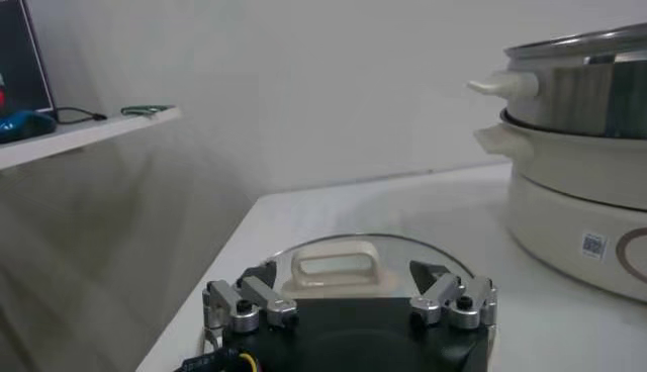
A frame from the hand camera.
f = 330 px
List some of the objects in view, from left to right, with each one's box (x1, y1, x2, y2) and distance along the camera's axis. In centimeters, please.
1. white wall shelf: [0, 108, 181, 170]; 35.8 cm
2. blue computer mouse: [0, 110, 57, 144]; 37.2 cm
3. glass pot lid: [266, 234, 473, 298]; 34.2 cm
4. white electric cooker: [469, 23, 647, 301]; 27.7 cm
5. stainless steel steamer pot: [469, 23, 647, 138]; 25.4 cm

